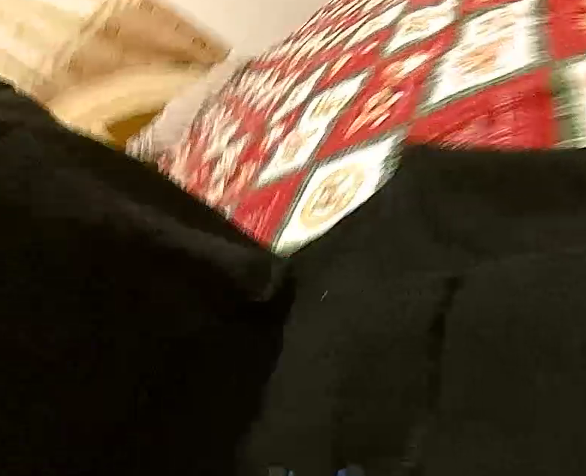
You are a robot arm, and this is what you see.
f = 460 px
### Does the spot at (130, 65) lie farther from the camera than the spot at (341, 161)?
Yes.

### Next: the spot at (258, 165) or the spot at (469, 173), which is closer to the camera? Answer in a sentence.
That's the spot at (469, 173).

### Distance from the spot at (290, 76) to the spot at (130, 65)? Report lengths in centimeters. Tell me briefly.
Approximately 140.2 cm.

### Is the spot at (69, 87) less than 80 cm out from the lens?
No.

### Work out how far the spot at (148, 64) is from the camera's viewpoint. Report lengths in centimeters. Tell me briefly.
Roughly 192.2 cm.

### what is distance of the spot at (290, 76) to the camera
Report lengths in centimeters. Answer in a sentence.
That's 78.4 cm.

